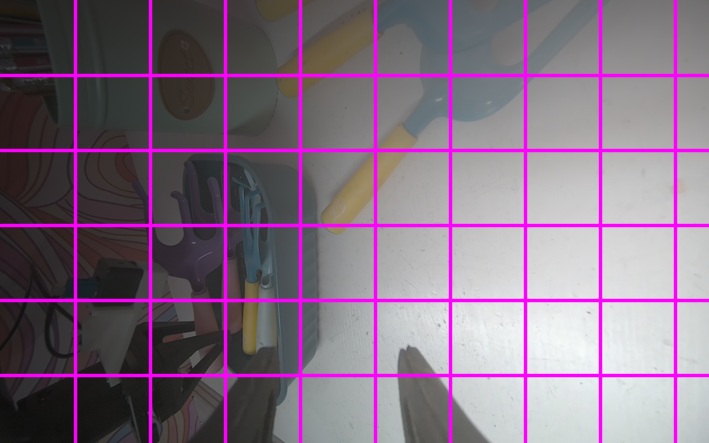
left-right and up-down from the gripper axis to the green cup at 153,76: 13.5 cm left and 9.5 cm up
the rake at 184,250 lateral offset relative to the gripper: 18.2 cm left
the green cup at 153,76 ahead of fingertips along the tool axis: 13.4 cm
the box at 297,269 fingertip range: 14.4 cm
